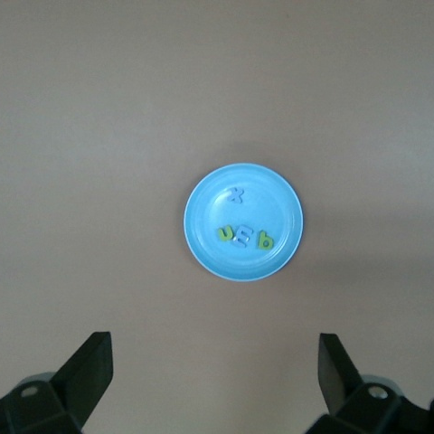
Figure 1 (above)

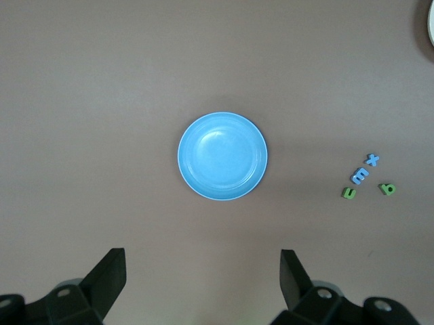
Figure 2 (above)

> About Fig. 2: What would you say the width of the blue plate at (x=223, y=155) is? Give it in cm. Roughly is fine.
20 cm
